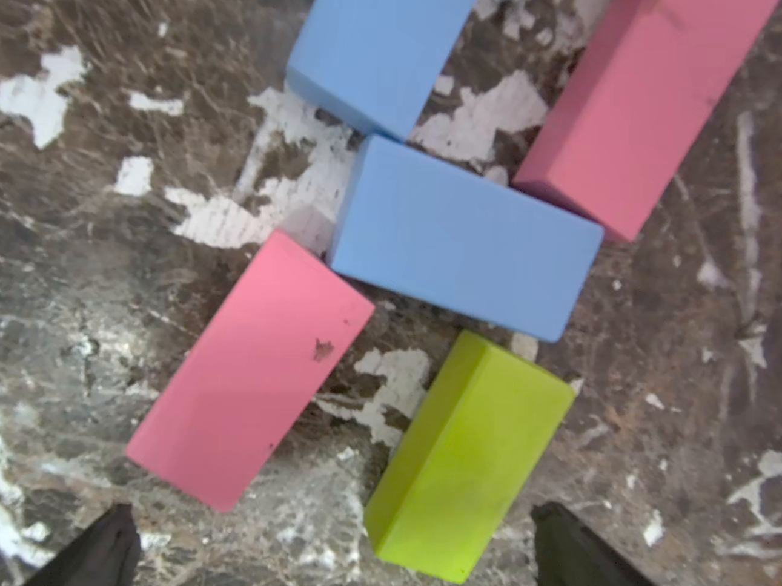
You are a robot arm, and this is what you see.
(1) Would the lime-green block make it through a 0.02 m-wide passage?
Solution: Nope
(2) how long is the thing, the lime-green block
Solution: 0.060 m
(3) Checking: how far is the lime-green block from my camera right now?
Solution: 0.104 m
